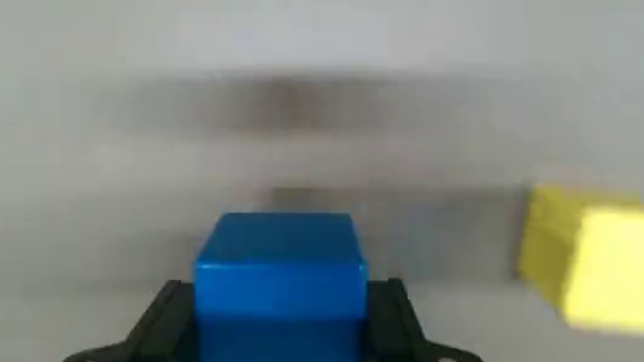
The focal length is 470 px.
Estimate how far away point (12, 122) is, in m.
0.229
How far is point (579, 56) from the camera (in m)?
0.229
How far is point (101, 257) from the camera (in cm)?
24.3
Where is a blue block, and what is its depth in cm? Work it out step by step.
Location: (277, 308)
Endpoints: (195, 314), (364, 314)
Span in pixels = 364 − 195 = 169 px
Real span ≈ 4.3 cm
Distance from the camera = focal length × real span / span in pixels = 470 × 4.3 / 169 = 12.0 cm
